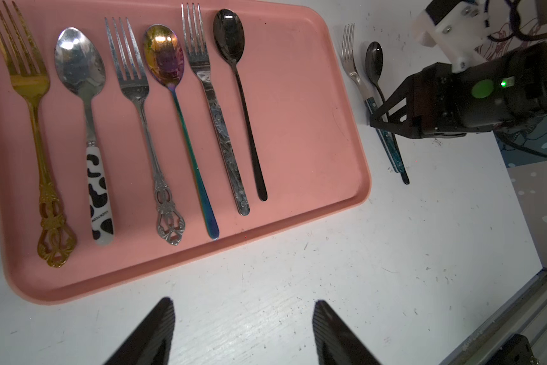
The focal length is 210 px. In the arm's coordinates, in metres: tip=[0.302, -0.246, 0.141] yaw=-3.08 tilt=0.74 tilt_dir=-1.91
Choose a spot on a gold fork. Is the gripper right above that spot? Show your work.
Gold fork: pixel (30, 78)
Where the gripper would land: (202, 266)
Gap right in the picture: about -0.158 m
Gap up in the picture: about 0.157 m
Picture right, in the arm's axes = (cos(yaw), sin(yaw)) = (cos(-3.08), sin(-3.08)) = (-0.998, -0.062)
Picture up, in the arm's axes = (-sin(yaw), cos(yaw)) = (0.062, -0.998)
Move = gap right * picture right + gap up * picture up = -0.158 * (-0.998, -0.062) + 0.157 * (0.062, -0.998) = (0.167, -0.147) m
New position = tip + move = (0.302, -0.246) + (0.167, -0.147) = (0.469, -0.393) m
Distance to move = sqrt(0.167^2 + (-0.147)^2) = 0.222 m
Lined up (within 0.02 m)? 0.222 >= 0.02, so no
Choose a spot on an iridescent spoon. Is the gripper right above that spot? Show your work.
Iridescent spoon: pixel (163, 51)
Where the gripper would land: (202, 266)
Gap right in the picture: about -0.050 m
Gap up in the picture: about 0.201 m
Picture right, in the arm's axes = (cos(yaw), sin(yaw)) = (cos(-3.08), sin(-3.08)) = (-0.998, -0.062)
Picture up, in the arm's axes = (-sin(yaw), cos(yaw)) = (0.062, -0.998)
Move = gap right * picture right + gap up * picture up = -0.050 * (-0.998, -0.062) + 0.201 * (0.062, -0.998) = (0.062, -0.197) m
New position = tip + move = (0.302, -0.246) + (0.062, -0.197) = (0.364, -0.443) m
Distance to move = sqrt(0.062^2 + (-0.197)^2) = 0.207 m
Lined up (within 0.02 m)? 0.207 >= 0.02, so no
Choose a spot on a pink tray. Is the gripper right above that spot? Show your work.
Pink tray: pixel (303, 123)
Where the gripper would land: (202, 266)
Gap right in the picture: about 0.125 m
Gap up in the picture: about 0.163 m
Picture right, in the arm's axes = (cos(yaw), sin(yaw)) = (cos(-3.08), sin(-3.08)) = (-0.998, -0.062)
Picture up, in the arm's axes = (-sin(yaw), cos(yaw)) = (0.062, -0.998)
Move = gap right * picture right + gap up * picture up = 0.125 * (-0.998, -0.062) + 0.163 * (0.062, -0.998) = (-0.115, -0.170) m
New position = tip + move = (0.302, -0.246) + (-0.115, -0.170) = (0.187, -0.416) m
Distance to move = sqrt((-0.115)^2 + (-0.170)^2) = 0.205 m
Lined up (within 0.02 m)? 0.205 >= 0.02, so no
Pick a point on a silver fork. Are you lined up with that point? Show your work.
Silver fork: pixel (135, 88)
Where the gripper would land: (202, 266)
Gap right in the picture: about -0.074 m
Gap up in the picture: about 0.167 m
Picture right, in the arm's axes = (cos(yaw), sin(yaw)) = (cos(-3.08), sin(-3.08)) = (-0.998, -0.062)
Picture up, in the arm's axes = (-sin(yaw), cos(yaw)) = (0.062, -0.998)
Move = gap right * picture right + gap up * picture up = -0.074 * (-0.998, -0.062) + 0.167 * (0.062, -0.998) = (0.084, -0.162) m
New position = tip + move = (0.302, -0.246) + (0.084, -0.162) = (0.386, -0.408) m
Distance to move = sqrt(0.084^2 + (-0.162)^2) = 0.182 m
Lined up (within 0.02 m)? 0.182 >= 0.02, so no
